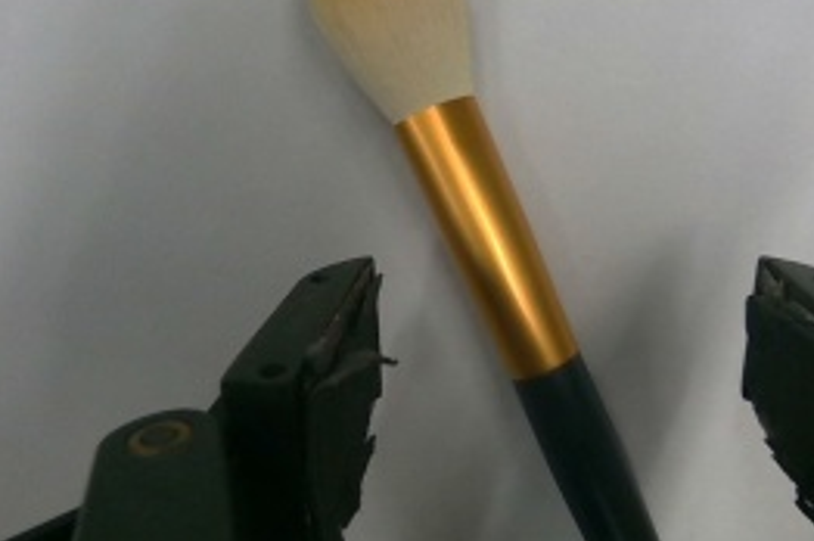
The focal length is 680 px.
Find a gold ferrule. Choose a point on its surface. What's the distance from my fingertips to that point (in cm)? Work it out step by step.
Where the fingertips would meet: pixel (555, 318), depth: about 11.2 cm
Gold ferrule: pixel (445, 138), depth: about 10.6 cm
Forward = object depth - fingertip depth = 10.6 - 11.2 = -0.6 cm
Right of the fingertips: about -1.8 cm
Down from the fingertips: about -2.9 cm
Straight-line distance = sqrt(forward^2 + right^2 + down^2) = sqrt((-0.6)^2 + (-1.8)^2 + (-2.9)^2) = 3.5 cm
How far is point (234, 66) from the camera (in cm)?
11.3
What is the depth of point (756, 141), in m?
0.122
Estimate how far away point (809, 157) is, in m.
0.124
